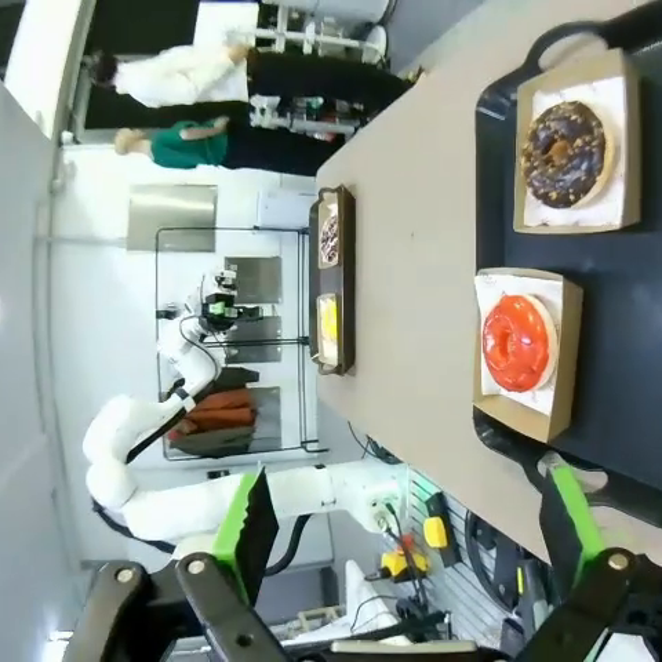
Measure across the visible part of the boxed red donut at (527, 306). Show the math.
Physical size ≈ 14.9 cm
Edges: (519, 430), (529, 269)
Size in the image = √((529 − 519)² + (430 − 269)²) = 161 px
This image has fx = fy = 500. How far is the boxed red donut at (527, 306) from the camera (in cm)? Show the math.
Depth = focal length × physical size ÷ size in the image = 500 × 14.9 ÷ 161 = 46.3 cm
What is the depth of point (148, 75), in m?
1.973
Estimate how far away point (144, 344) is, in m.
4.031
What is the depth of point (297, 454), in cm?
450.3
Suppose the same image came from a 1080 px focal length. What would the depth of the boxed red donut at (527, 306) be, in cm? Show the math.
Depth = focal length × physical size ÷ size in the image = 1080 × 14.9 ÷ 161 = 100.0 cm
